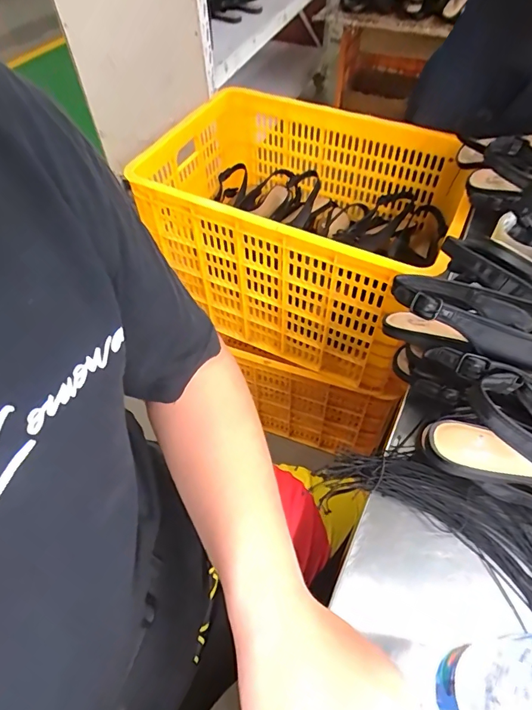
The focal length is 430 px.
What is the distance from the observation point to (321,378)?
1015mm

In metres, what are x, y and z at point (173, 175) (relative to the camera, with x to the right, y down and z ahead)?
(-0.210, -0.408, 0.979)

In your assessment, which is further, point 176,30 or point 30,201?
point 176,30

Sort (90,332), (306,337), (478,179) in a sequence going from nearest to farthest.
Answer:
(90,332) → (478,179) → (306,337)

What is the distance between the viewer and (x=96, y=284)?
0.233m

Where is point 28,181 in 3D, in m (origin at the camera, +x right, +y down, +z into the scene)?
(-0.109, -0.080, 0.199)

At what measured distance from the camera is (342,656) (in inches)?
10.26

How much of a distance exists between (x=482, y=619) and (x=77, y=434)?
38.5 centimetres

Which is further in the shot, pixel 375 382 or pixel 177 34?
pixel 177 34

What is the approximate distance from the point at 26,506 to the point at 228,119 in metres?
1.205

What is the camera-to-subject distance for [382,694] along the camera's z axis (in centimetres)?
25.1

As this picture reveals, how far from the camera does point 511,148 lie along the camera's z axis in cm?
66.5

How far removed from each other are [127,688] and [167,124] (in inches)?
63.78

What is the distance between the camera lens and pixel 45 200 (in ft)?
0.668

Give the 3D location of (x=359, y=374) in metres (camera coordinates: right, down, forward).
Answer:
(0.206, 0.044, 0.955)

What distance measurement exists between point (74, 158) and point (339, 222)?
3.115 feet

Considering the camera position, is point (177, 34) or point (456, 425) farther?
point (177, 34)

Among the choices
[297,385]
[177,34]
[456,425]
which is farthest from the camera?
[177,34]

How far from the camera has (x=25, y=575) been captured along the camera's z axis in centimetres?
22.4

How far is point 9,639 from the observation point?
220mm

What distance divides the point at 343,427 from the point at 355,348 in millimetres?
335

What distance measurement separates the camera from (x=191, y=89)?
1466 mm

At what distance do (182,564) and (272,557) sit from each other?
15.2 cm
